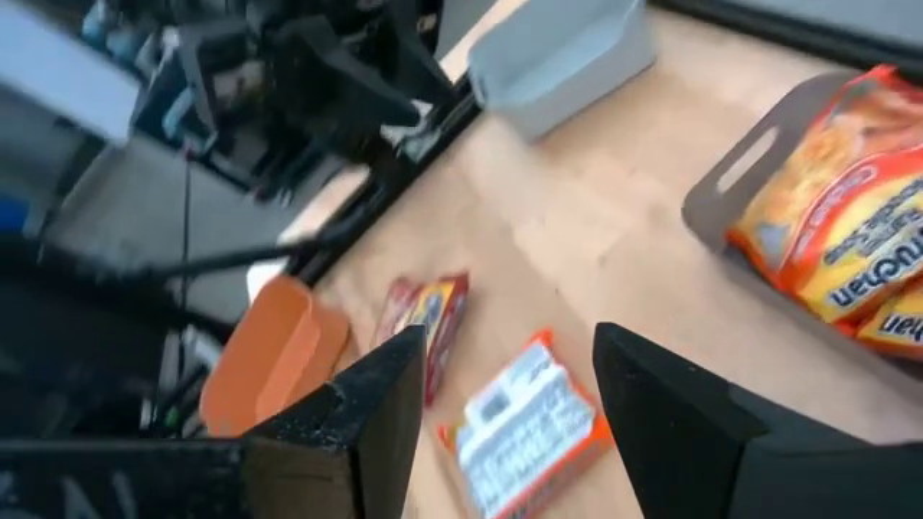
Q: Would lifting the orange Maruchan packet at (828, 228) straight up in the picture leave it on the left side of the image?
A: no
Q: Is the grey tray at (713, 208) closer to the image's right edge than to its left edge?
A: yes
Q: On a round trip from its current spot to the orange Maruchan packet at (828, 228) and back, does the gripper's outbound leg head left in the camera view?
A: no
